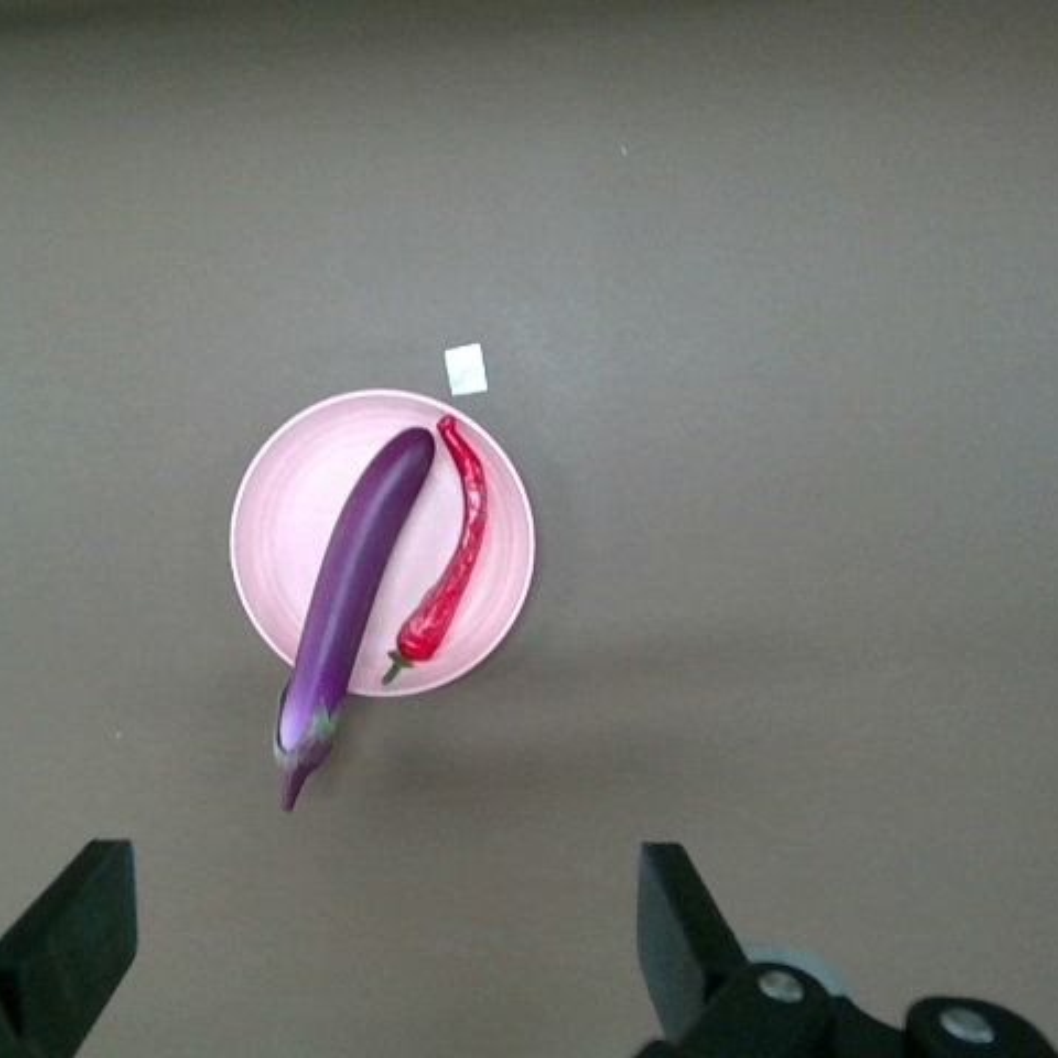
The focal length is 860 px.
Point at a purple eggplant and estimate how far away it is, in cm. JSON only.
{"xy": [347, 578], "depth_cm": 53.6}
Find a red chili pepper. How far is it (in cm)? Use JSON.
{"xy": [466, 560], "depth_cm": 55.6}
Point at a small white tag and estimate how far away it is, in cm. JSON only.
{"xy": [466, 369], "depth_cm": 56.4}
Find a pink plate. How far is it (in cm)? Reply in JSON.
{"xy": [278, 530], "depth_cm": 56.8}
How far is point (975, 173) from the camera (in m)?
0.53
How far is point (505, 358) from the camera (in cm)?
56.1
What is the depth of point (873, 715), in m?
0.56
